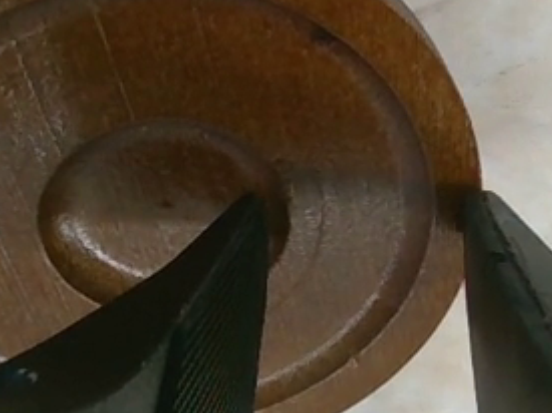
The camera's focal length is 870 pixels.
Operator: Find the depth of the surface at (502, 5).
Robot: Approximately 13.9 cm
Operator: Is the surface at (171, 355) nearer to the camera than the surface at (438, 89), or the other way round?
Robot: The surface at (171, 355)
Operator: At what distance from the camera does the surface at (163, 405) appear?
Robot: Approximately 7.0 cm
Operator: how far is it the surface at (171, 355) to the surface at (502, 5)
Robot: Approximately 8.6 cm
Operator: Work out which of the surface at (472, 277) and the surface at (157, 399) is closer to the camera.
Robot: The surface at (157, 399)
